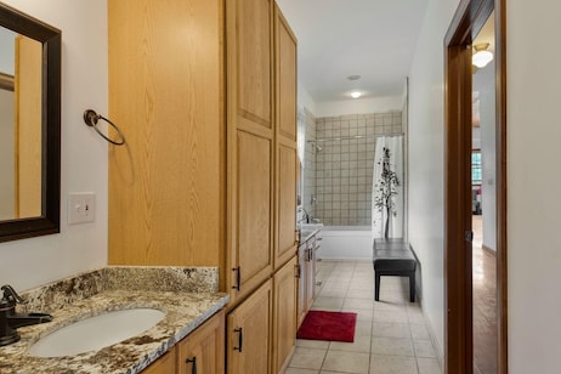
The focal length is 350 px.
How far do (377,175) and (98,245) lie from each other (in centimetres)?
467

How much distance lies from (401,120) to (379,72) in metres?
1.56

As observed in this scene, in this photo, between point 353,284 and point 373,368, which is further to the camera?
point 353,284

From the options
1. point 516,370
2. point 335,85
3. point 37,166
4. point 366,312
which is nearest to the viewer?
point 516,370

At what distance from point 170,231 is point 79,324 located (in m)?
0.44

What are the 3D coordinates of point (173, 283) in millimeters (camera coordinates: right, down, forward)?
(-432, 395, 1427)

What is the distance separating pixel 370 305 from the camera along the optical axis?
3.61m

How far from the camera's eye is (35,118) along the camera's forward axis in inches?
49.6

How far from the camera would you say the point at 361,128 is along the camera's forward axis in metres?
6.10

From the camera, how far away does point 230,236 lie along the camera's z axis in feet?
4.67

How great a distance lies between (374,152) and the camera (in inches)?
235

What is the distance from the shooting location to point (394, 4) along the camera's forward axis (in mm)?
2907

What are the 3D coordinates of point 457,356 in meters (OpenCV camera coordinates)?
(1.10, 1.06, 2.05)

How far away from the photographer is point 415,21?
3.21m

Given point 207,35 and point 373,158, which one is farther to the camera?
point 373,158

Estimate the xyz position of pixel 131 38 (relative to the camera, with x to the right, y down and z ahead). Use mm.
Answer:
(-625, -630, 1533)

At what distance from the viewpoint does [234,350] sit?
57.4 inches

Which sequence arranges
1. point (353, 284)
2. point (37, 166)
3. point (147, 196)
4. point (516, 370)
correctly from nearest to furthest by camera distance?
1. point (516, 370)
2. point (37, 166)
3. point (147, 196)
4. point (353, 284)

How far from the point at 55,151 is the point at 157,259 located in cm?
55

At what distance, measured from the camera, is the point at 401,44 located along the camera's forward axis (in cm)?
372

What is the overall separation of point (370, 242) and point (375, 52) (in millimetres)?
3010

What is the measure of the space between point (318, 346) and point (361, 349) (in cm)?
33

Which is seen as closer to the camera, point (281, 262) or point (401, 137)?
point (281, 262)
